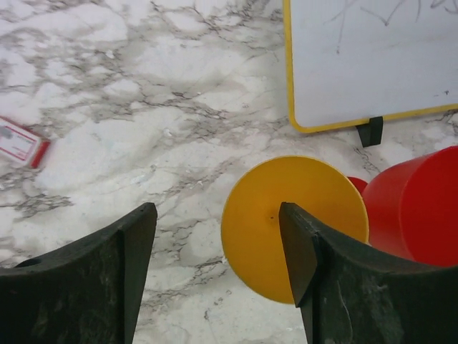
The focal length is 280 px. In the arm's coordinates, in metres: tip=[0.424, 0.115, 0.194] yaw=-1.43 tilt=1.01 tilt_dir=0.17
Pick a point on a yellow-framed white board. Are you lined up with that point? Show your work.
Yellow-framed white board: pixel (365, 57)
Spot straight below the gripper: (219, 208)
Gap right in the picture ≈ 0.134 m
Gap up in the picture ≈ 0.144 m
Picture right, in the arm's axes = (cos(yaw), sin(yaw)) = (cos(-1.43), sin(-1.43)) = (0.140, -0.990)
Picture up, in the arm's axes = (-sin(yaw), cos(yaw)) = (0.990, 0.140)
Move = gap right × picture right + gap up × picture up = 0.134 × (0.140, -0.990) + 0.144 × (0.990, 0.140) = (0.161, -0.113) m
Goal = tip + move = (0.424, 0.115) + (0.161, -0.113) = (0.585, 0.002) m
Distance to move = √(0.161² + (-0.113)²) = 0.197 m
Lined up (within 0.02 m)? 0.197 ≥ 0.02, so no
